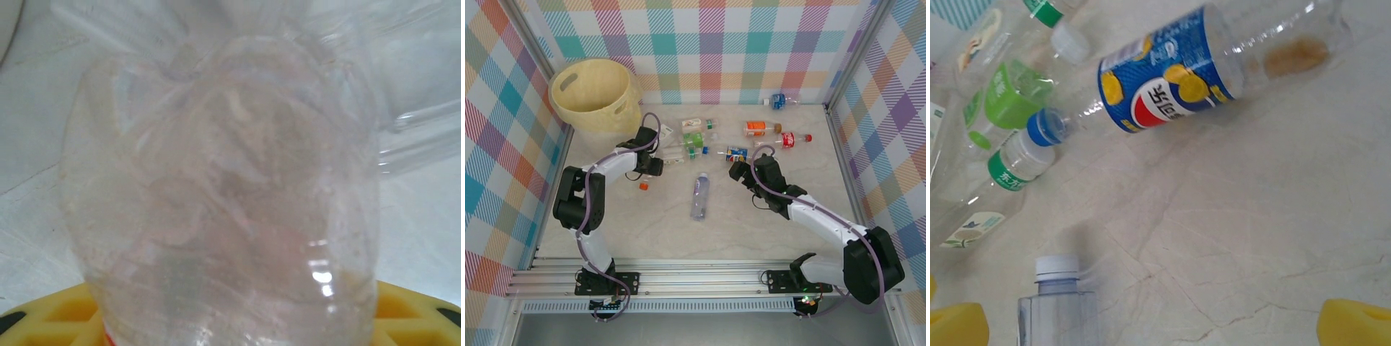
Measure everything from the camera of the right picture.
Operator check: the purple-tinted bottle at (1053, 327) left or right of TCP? left
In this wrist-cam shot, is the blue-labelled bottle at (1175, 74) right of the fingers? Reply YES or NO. YES
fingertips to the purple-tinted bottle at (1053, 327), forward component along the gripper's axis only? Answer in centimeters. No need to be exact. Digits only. 9
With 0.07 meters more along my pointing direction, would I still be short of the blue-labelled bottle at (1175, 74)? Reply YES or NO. YES
